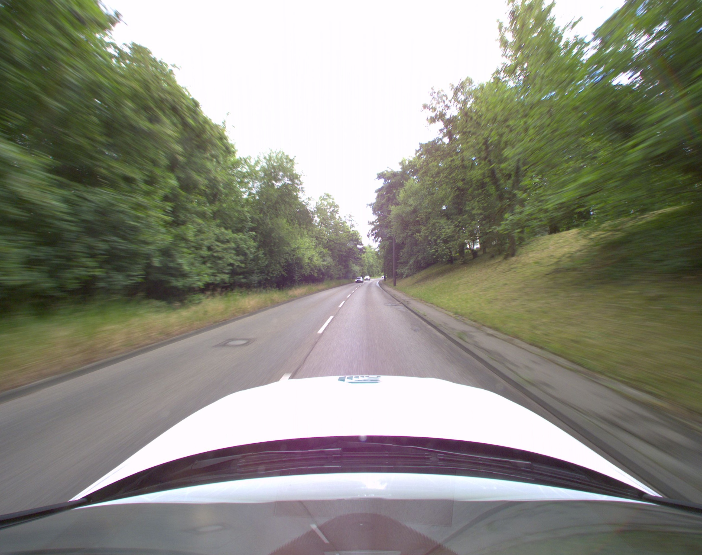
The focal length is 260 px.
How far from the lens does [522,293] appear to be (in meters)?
8.92

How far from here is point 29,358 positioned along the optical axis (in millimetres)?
3897

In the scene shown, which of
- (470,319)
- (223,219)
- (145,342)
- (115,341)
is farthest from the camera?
(223,219)

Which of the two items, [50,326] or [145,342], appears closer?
[50,326]

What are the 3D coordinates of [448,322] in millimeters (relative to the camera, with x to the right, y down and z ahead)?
(2743, 1376, 7787)

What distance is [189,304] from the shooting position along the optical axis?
421 inches

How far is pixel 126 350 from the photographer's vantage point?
5179 millimetres

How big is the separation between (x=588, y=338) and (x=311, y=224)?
54.1 ft

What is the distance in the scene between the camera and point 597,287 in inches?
264

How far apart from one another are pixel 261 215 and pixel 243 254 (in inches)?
94.7

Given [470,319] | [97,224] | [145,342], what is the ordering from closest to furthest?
[145,342] < [97,224] < [470,319]

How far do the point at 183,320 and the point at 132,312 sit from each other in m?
1.16

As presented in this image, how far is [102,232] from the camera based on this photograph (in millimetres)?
6677

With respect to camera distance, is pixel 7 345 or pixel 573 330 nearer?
pixel 7 345

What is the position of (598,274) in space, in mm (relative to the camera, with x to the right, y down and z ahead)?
(7073, -28, 7665)

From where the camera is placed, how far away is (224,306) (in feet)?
31.2

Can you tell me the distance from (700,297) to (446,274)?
18.7 m

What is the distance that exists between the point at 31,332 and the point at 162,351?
1857 mm

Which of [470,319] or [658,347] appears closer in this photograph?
[658,347]

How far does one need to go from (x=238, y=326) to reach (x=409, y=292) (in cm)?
1418

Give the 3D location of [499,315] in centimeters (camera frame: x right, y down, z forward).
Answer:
(402, 110, 736)

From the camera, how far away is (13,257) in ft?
13.7

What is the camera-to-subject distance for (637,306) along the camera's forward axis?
5.06m
